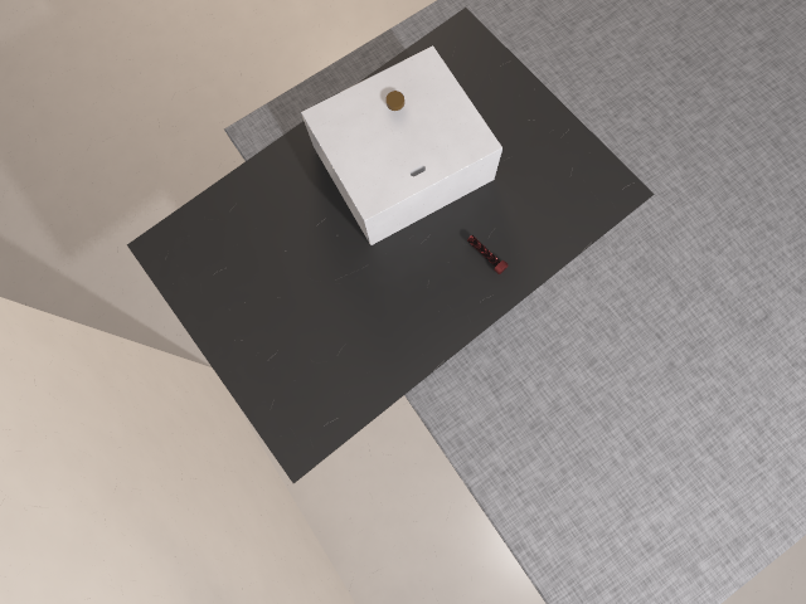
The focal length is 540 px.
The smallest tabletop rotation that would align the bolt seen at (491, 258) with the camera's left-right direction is 46 deg.
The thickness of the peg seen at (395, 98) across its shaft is 2.0 cm.
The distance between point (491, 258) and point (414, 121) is 17.0 cm.
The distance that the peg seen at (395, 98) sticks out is 0.7 cm.
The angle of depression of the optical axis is 76 deg.
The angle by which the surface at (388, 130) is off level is 0 deg.
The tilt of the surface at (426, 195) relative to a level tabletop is 89 deg.
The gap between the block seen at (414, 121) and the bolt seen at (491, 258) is 4.9 cm.
